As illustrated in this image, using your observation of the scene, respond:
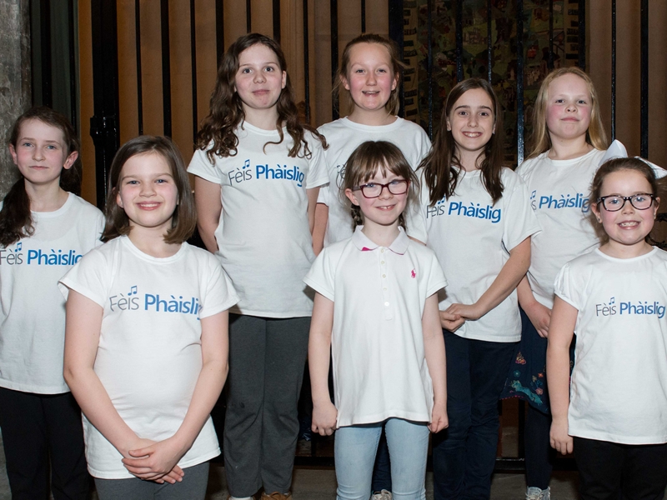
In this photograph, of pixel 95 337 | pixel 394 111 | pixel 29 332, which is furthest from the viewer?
pixel 394 111

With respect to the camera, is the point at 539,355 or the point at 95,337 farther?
the point at 539,355

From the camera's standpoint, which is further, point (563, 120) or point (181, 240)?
point (563, 120)

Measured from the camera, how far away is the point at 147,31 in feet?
15.7

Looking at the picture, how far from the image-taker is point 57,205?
2.44 metres

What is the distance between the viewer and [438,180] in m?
2.54

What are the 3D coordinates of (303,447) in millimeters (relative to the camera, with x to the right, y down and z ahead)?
(-157, 1020, 3660)

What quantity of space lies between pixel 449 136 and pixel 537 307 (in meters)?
0.69

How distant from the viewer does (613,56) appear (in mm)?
3104

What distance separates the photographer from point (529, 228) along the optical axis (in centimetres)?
248

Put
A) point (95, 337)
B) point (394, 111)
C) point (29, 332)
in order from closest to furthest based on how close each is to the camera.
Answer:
1. point (95, 337)
2. point (29, 332)
3. point (394, 111)

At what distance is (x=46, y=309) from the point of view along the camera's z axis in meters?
2.32

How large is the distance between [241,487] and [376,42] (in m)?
1.71

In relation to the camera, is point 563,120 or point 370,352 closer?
point 370,352

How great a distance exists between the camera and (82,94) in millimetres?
4676

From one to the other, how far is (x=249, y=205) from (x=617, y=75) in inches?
133

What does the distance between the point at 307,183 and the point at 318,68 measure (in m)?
2.66

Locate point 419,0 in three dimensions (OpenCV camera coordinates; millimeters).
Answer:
(635, -1838, 5230)

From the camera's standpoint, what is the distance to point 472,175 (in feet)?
8.39

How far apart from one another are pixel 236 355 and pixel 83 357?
2.38ft

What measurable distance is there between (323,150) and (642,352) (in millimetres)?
1275

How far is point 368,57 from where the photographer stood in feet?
8.75

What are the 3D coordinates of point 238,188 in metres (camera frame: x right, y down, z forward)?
(-0.33, -0.21, 2.47)
